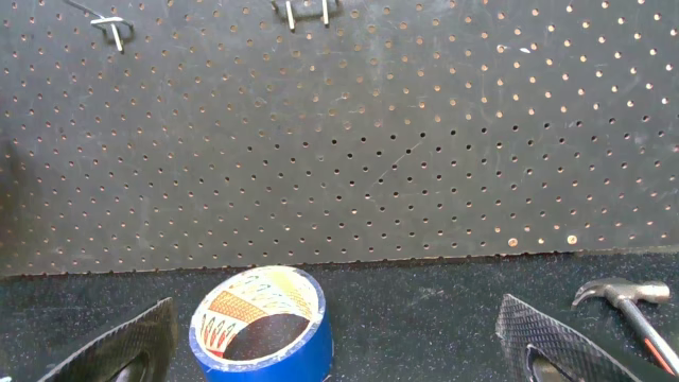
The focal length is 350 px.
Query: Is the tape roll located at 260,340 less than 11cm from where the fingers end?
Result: Nope
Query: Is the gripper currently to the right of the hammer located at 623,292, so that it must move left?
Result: Nope
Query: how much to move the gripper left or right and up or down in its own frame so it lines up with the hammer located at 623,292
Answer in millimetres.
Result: The alignment correction needed for the hammer located at 623,292 in the gripper's own frame is 214mm to the right and 115mm down.
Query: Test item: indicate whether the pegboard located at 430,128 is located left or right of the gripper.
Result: I'd say right.
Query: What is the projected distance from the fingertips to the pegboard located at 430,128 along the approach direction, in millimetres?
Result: 217mm ahead.
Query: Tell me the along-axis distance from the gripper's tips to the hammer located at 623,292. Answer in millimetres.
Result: The hammer located at 623,292: 125mm.
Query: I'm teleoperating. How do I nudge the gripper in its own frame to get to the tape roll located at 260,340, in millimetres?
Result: Shift 63mm to the left, 156mm down and 111mm forward.
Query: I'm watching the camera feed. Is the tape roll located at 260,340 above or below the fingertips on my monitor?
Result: The tape roll located at 260,340 appears below the fingertips in the photo.
